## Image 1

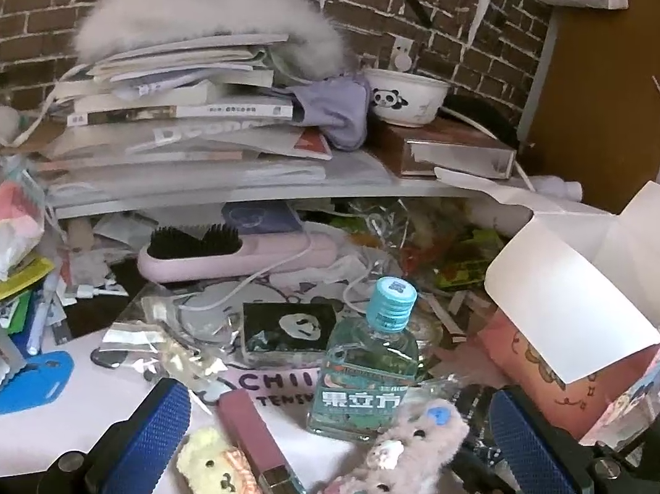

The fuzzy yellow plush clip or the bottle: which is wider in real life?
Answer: The bottle.
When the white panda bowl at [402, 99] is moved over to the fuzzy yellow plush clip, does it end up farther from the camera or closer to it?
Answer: Closer.
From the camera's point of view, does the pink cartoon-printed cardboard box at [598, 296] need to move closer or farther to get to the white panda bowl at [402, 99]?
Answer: Farther.
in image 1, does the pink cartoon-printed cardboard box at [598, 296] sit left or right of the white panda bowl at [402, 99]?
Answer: Right.
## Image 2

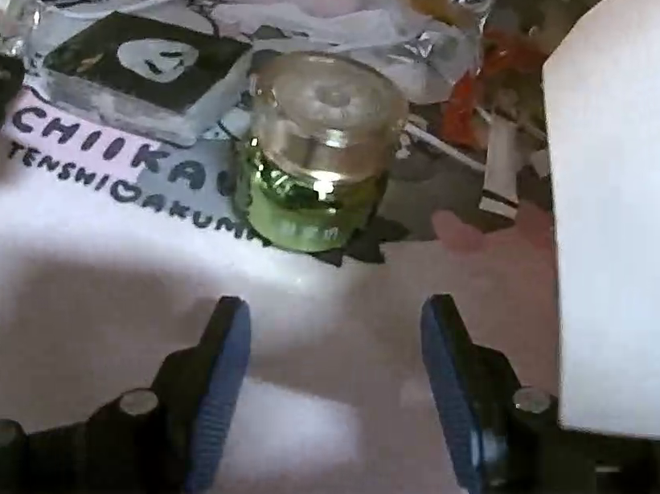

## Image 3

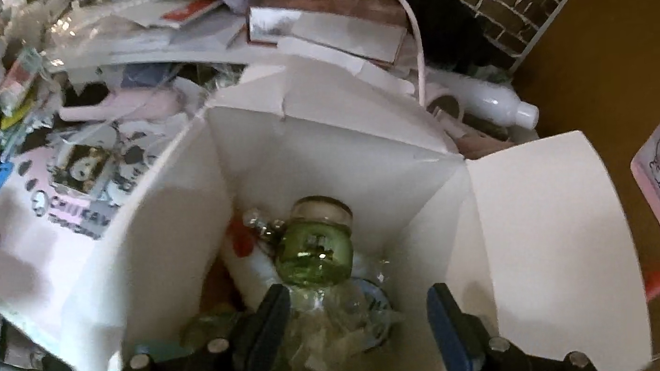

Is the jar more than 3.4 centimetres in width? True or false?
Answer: True.
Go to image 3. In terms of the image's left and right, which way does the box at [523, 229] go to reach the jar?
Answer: Left.
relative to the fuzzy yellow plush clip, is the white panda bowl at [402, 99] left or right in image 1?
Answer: Right.
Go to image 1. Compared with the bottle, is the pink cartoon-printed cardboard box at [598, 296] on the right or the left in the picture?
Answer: Right.
